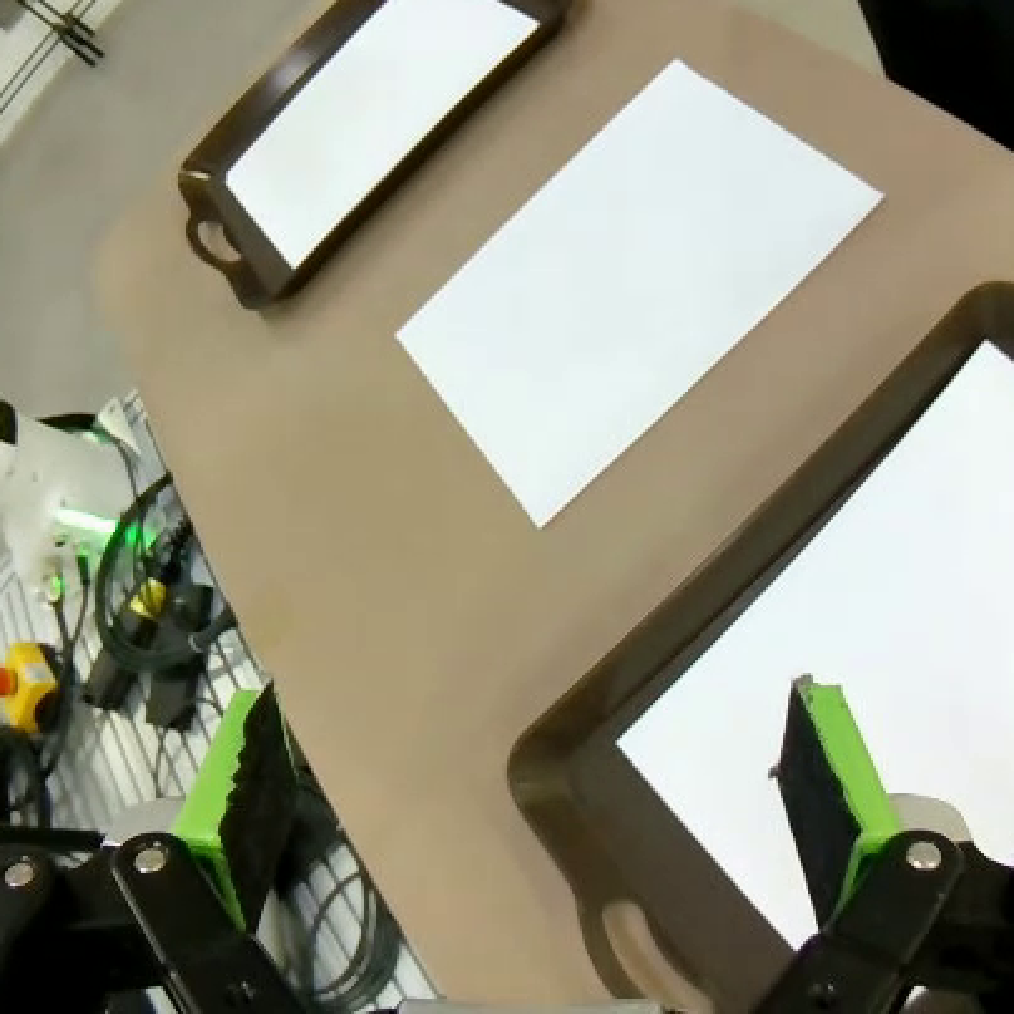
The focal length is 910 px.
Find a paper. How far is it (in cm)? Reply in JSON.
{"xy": [691, 212], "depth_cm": 58.1}
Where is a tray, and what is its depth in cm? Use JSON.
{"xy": [618, 844], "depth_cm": 45.2}
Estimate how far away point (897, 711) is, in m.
0.409
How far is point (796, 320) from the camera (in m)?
0.518
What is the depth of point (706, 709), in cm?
45.8
